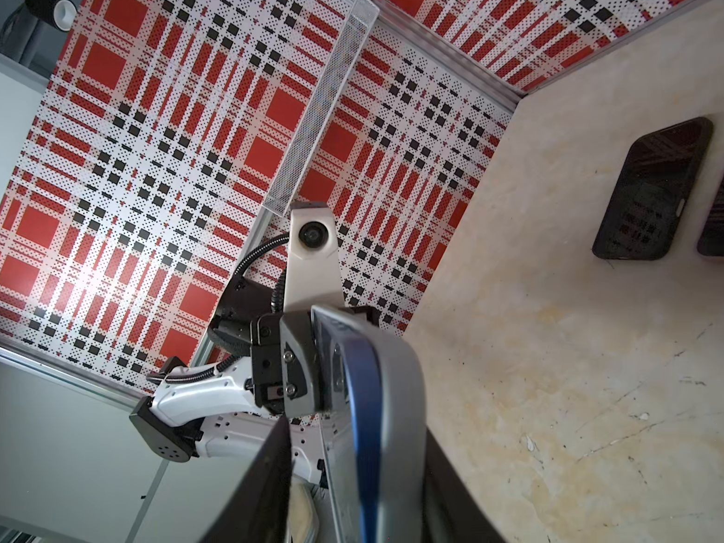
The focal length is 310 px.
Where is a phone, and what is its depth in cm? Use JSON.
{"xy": [636, 232], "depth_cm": 33.5}
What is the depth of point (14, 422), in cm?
74.8
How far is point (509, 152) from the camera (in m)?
0.667
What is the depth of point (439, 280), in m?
0.715
